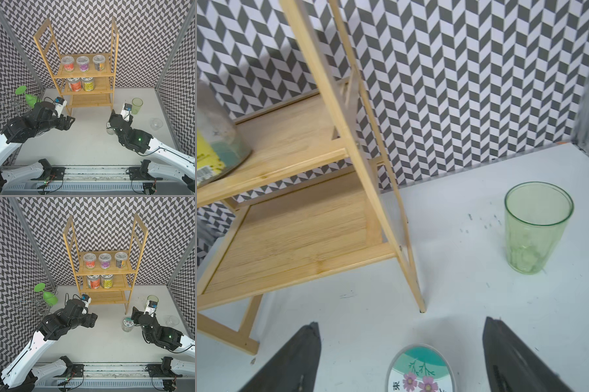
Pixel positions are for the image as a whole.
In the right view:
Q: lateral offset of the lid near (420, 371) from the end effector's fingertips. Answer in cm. right 3.5 centimeters
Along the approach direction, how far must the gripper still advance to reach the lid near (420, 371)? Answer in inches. 3.3 inches
